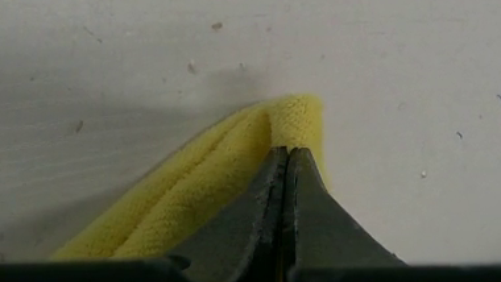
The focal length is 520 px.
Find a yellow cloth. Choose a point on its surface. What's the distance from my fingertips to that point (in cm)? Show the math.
Where the fingertips would meet: at (291, 156), depth ≈ 14.8 cm
Yellow cloth: at (210, 171), depth ≈ 14.7 cm
Forward = object depth - fingertip depth = 14.7 - 14.8 = -0.1 cm
Right of the fingertips ≈ -2.3 cm
Down from the fingertips ≈ 0.4 cm
Distance = sqrt(forward^2 + right^2 + down^2) = sqrt((-0.1)^2 + (-2.3)^2 + 0.4^2) = 2.3 cm
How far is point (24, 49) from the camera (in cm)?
12.7
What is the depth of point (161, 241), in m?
0.13
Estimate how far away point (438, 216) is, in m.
0.24
